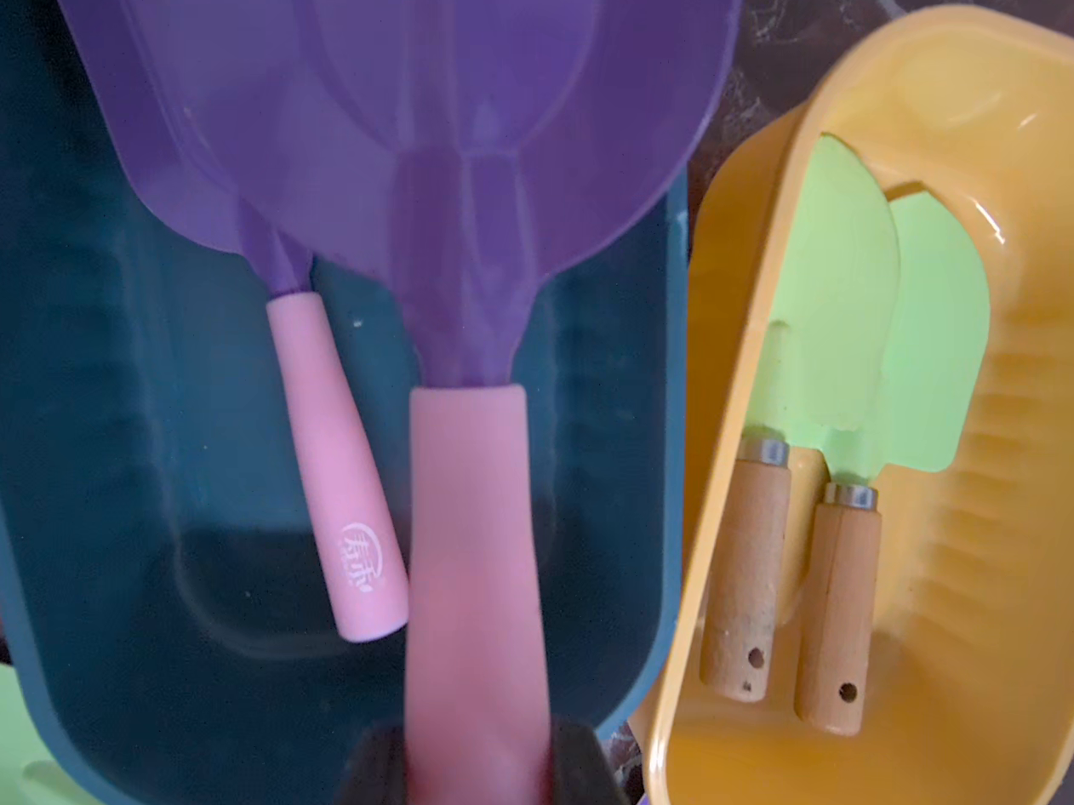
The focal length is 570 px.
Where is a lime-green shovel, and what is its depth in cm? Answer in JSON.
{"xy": [939, 321], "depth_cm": 22.4}
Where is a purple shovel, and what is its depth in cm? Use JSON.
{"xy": [185, 193], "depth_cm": 16.5}
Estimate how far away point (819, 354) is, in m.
0.219
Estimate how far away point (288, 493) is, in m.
0.197
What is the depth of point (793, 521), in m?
0.238
